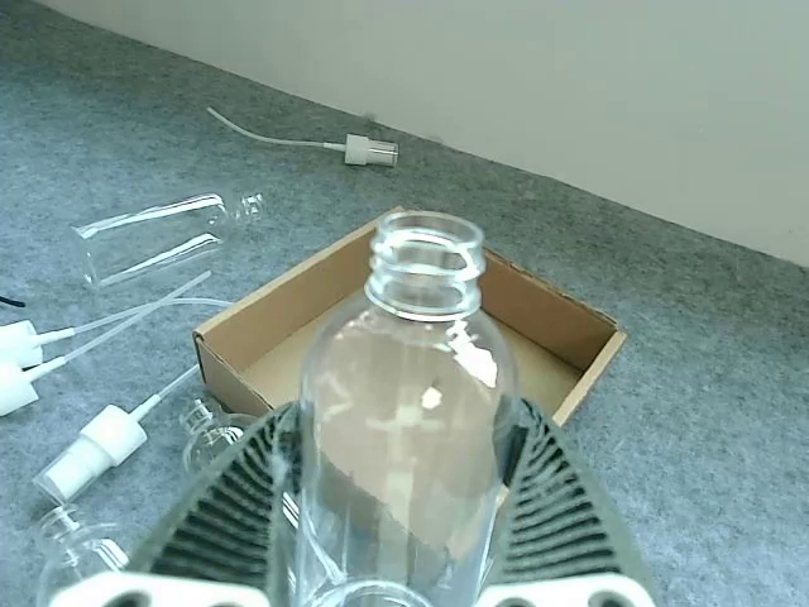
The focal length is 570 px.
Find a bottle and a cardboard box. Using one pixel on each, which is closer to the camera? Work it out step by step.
Bottle: at (408, 382), depth ≈ 10.5 cm
Cardboard box: at (254, 344), depth ≈ 29.2 cm
Compare the depths: 10.5 < 29.2
Closer to the camera: bottle
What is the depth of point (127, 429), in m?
0.251
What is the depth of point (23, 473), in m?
0.246
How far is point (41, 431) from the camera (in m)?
0.260
